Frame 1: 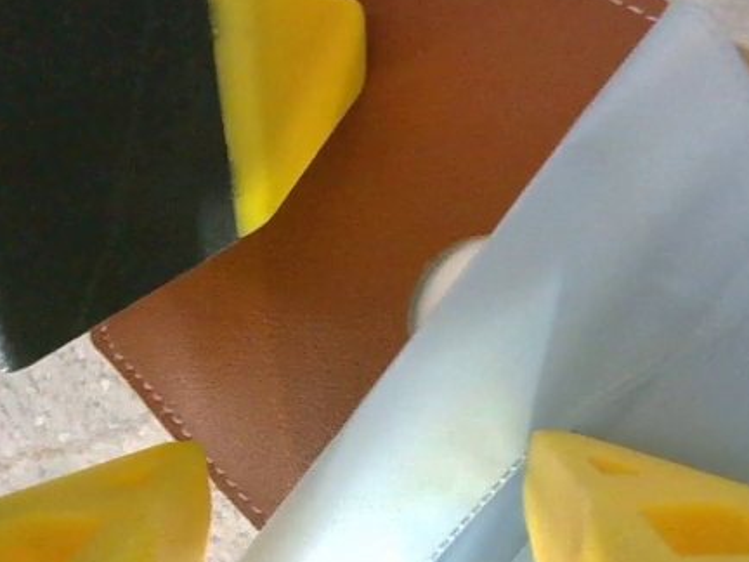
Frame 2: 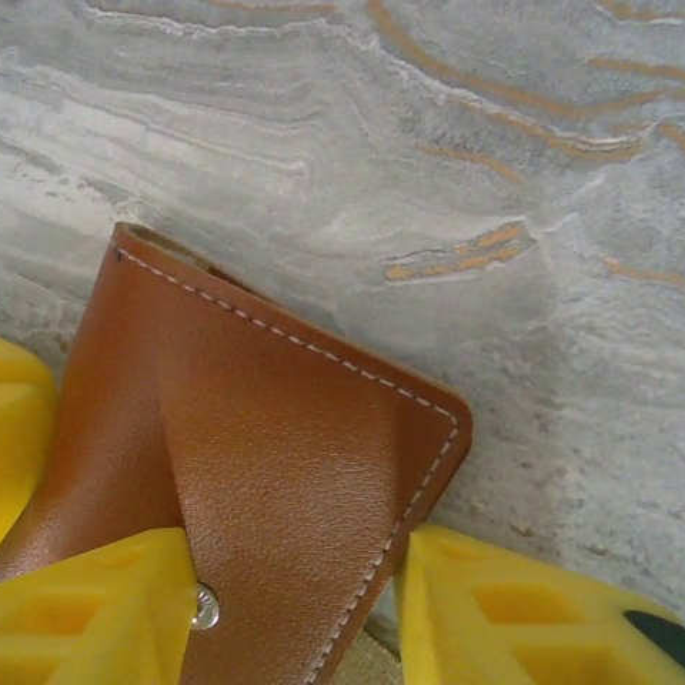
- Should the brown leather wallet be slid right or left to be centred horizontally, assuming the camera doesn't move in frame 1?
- Left
